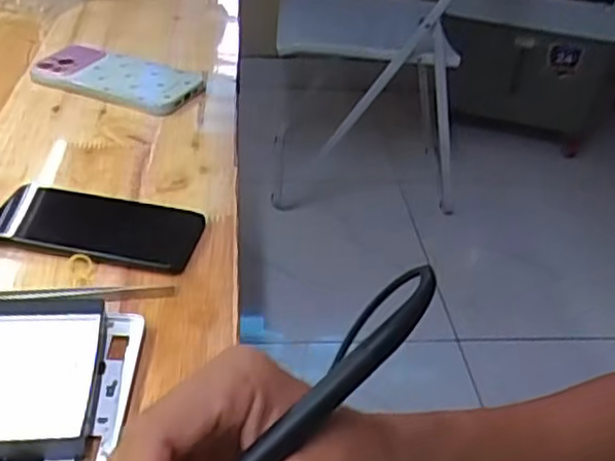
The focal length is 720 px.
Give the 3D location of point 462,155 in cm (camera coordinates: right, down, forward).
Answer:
(34.4, -16.7, 163.1)

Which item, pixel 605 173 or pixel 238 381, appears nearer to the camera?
pixel 238 381

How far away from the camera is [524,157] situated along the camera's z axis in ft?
5.54

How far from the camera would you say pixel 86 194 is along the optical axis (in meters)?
0.52

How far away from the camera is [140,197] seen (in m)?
0.52

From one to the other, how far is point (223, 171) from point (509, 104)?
126.4cm

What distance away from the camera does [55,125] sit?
603mm

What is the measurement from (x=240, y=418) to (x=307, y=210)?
131.2cm

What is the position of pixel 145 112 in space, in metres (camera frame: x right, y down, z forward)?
(-0.142, -0.103, 0.624)

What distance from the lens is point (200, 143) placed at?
598 millimetres

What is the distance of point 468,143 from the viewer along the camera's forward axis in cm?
162.9

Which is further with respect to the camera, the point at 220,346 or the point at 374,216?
the point at 374,216

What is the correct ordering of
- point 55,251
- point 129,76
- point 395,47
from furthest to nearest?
point 395,47, point 129,76, point 55,251

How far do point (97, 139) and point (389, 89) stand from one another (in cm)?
94.6

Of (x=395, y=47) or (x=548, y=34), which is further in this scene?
(x=548, y=34)

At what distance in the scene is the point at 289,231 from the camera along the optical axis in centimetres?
158.8

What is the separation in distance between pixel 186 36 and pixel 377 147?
33.17 inches

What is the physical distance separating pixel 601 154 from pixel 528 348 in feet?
1.94

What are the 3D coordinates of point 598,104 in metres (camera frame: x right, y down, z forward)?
(0.700, -0.305, 1.780)

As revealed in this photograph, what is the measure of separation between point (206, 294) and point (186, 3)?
1.838 ft

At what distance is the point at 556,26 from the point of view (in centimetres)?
148.9

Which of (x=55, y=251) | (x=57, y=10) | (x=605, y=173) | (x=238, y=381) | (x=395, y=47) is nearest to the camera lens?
(x=238, y=381)

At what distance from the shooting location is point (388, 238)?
1.62 metres
